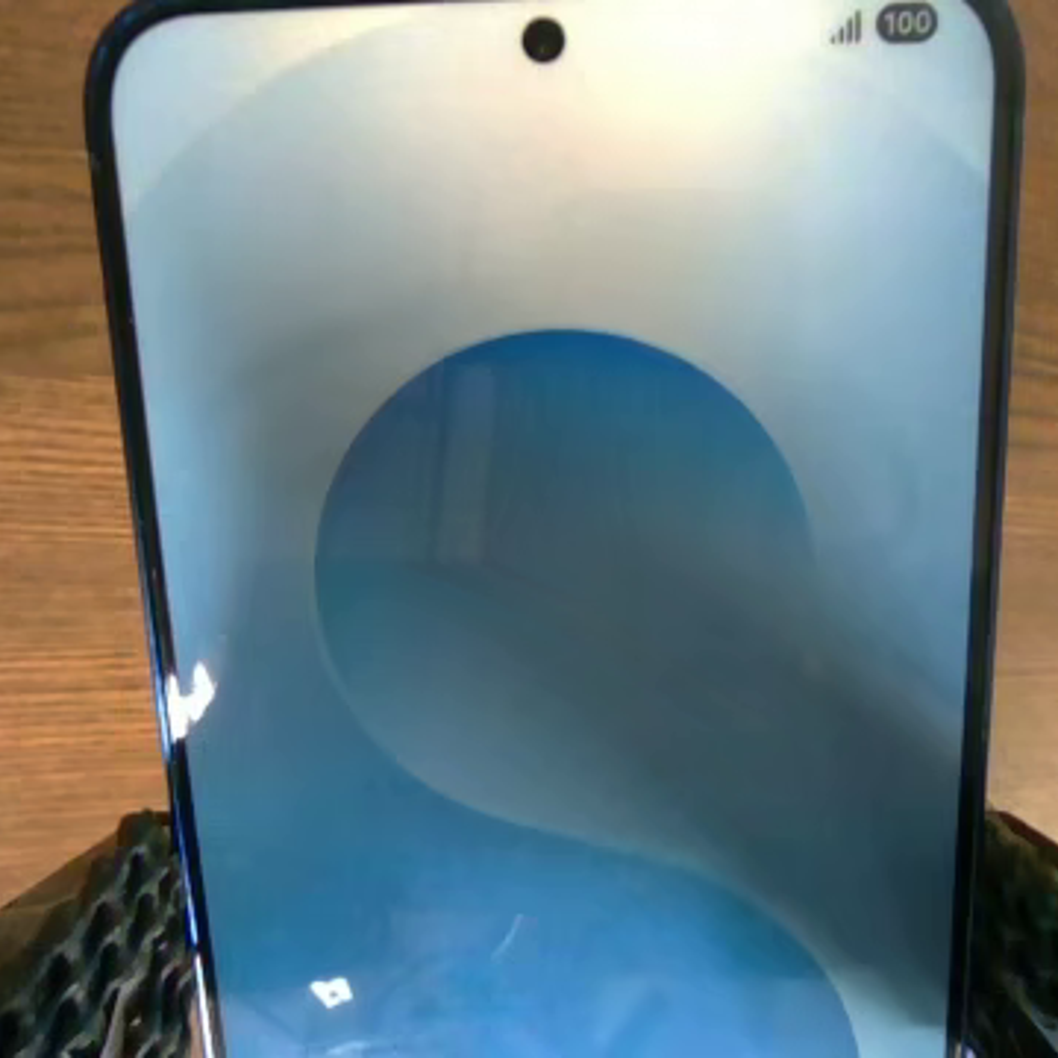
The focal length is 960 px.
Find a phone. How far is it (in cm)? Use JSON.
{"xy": [556, 260], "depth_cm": 7.7}
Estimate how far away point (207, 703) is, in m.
0.085
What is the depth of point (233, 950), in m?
0.089
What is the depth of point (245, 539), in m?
0.082
